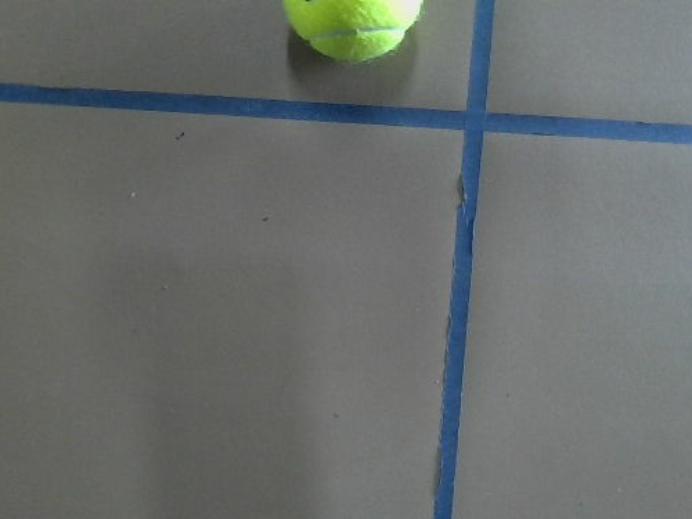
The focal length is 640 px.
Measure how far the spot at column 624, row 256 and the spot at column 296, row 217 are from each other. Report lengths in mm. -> 180 millimeters
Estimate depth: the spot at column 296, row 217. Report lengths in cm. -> 35.5 centimeters
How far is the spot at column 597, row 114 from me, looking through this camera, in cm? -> 34.7 centimeters
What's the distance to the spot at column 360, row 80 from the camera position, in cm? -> 35.3 centimeters
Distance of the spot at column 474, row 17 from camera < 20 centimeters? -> nope
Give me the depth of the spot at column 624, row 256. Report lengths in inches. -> 13.7 inches
